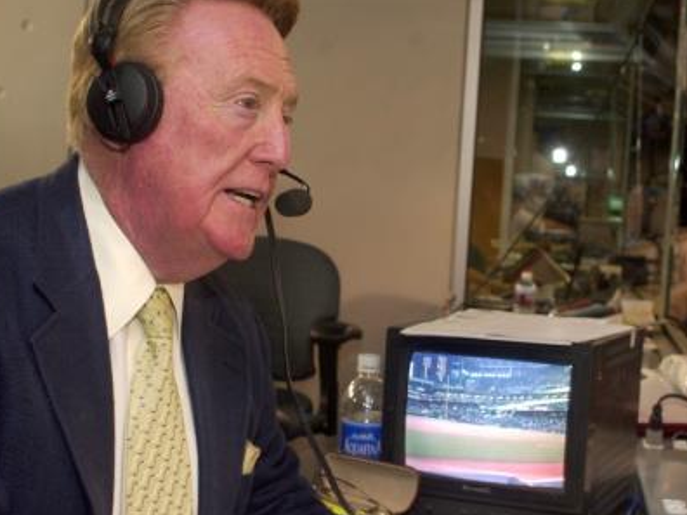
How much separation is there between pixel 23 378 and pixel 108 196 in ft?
0.83

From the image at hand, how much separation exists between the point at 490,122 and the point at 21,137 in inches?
65.0

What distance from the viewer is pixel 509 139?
135 inches

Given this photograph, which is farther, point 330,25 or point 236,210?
point 330,25

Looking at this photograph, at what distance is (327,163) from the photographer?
3222 mm

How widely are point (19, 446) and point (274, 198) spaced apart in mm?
579

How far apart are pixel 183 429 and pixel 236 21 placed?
46 cm

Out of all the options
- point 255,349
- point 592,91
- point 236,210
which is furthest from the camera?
point 592,91

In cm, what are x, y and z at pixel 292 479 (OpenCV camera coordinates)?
(-7, 29, 120)

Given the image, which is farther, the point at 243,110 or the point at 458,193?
the point at 458,193

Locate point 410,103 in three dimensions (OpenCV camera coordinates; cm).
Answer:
(23, -52, 318)

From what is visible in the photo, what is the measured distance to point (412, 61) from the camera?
10.4 ft

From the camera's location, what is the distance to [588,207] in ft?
12.7

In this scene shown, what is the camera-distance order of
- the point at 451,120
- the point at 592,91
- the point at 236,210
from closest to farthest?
1. the point at 236,210
2. the point at 451,120
3. the point at 592,91

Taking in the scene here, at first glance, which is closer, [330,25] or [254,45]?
[254,45]

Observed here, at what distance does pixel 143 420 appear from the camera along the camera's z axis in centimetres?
98

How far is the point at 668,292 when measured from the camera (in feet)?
13.8

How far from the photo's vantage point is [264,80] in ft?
3.41

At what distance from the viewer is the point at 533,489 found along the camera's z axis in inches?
50.7

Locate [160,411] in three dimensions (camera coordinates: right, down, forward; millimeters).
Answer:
(-199, 168, 1003)

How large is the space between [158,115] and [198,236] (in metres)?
0.14

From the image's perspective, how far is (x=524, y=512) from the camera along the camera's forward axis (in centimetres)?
129

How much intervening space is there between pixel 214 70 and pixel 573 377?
632 mm
